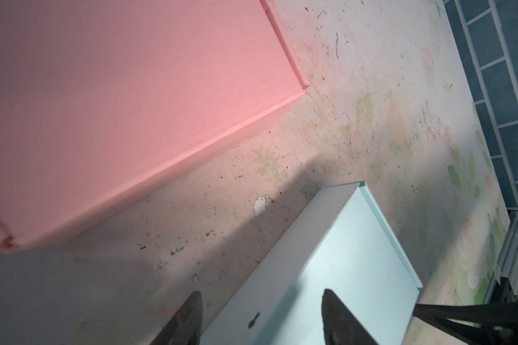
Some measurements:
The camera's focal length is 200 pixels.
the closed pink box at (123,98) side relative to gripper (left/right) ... Left.
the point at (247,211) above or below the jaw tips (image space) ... Above.
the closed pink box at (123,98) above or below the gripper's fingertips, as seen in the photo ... Above.
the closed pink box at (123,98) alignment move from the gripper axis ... Left by 5 centimeters, then up by 8 centimeters.
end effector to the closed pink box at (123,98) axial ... 2 centimeters.
